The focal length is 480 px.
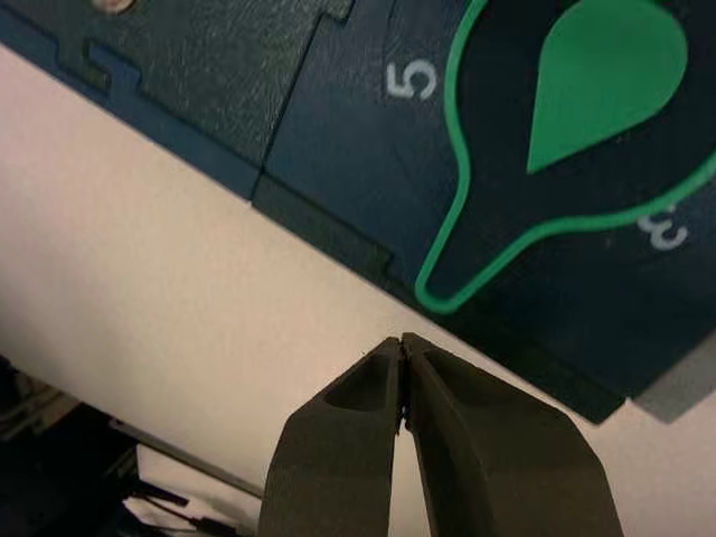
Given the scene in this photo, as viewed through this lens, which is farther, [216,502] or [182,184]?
[216,502]

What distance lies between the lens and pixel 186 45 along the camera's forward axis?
0.374 feet

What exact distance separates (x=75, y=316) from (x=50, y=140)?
0.113 meters

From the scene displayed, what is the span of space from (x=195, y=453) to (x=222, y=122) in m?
0.270

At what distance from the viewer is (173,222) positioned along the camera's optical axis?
0.804ft

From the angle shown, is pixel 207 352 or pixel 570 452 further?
pixel 207 352

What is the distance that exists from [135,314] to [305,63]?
22.8 centimetres

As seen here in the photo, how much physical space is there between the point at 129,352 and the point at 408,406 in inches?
9.25

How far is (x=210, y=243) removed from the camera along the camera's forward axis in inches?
9.51

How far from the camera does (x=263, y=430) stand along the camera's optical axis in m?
0.286

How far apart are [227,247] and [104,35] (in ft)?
0.418

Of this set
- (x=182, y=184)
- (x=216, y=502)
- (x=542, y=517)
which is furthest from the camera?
(x=216, y=502)

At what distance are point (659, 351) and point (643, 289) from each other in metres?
0.015

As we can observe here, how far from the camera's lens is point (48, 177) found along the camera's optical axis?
26.6cm

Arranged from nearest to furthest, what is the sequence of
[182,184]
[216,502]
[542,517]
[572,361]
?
1. [542,517]
2. [572,361]
3. [182,184]
4. [216,502]

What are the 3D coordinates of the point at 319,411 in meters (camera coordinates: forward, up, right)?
(0.086, -0.026, -0.007)

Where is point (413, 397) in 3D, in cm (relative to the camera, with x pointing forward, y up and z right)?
(12.4, -3.4, 1.5)

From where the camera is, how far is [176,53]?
0.379ft

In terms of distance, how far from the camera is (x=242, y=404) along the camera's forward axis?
0.929 ft

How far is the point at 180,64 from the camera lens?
0.116 metres

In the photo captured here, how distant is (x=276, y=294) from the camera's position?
0.240m

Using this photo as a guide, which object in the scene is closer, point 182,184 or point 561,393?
point 561,393

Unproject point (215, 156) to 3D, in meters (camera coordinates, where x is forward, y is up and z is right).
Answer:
(0.122, 0.029, -0.036)
